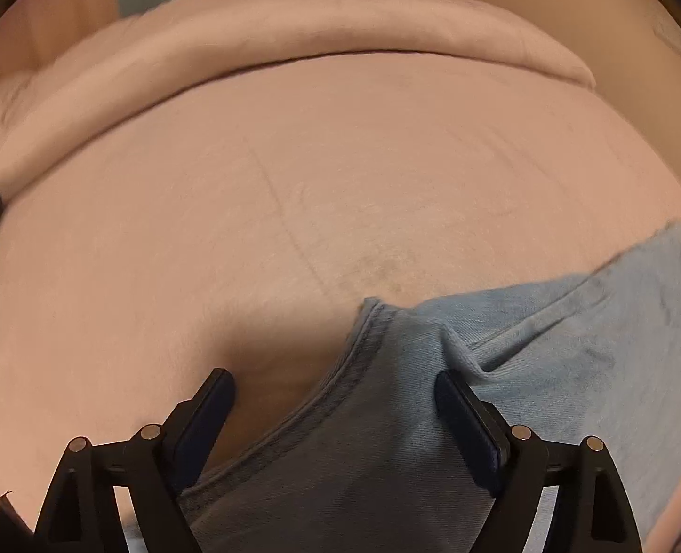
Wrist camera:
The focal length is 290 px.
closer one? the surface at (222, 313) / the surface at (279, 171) Between the surface at (222, 313) and the surface at (279, 171), the one closer to the camera is the surface at (222, 313).
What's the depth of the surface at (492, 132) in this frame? From the look of it, the surface at (492, 132) is 19.7 cm from the camera.
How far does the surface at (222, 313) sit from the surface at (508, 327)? In the real scene, the surface at (508, 327) and the surface at (222, 313) are separated by 12.9 cm, point to point.
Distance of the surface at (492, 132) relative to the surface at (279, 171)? The 3D distance between the surface at (279, 171) and the surface at (492, 132) comes to 17.5 cm.
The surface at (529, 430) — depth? The surface at (529, 430) lies at roughly 6.5 cm from the camera.
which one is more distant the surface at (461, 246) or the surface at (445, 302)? For the surface at (461, 246) versus the surface at (445, 302), the deeper object is the surface at (461, 246).
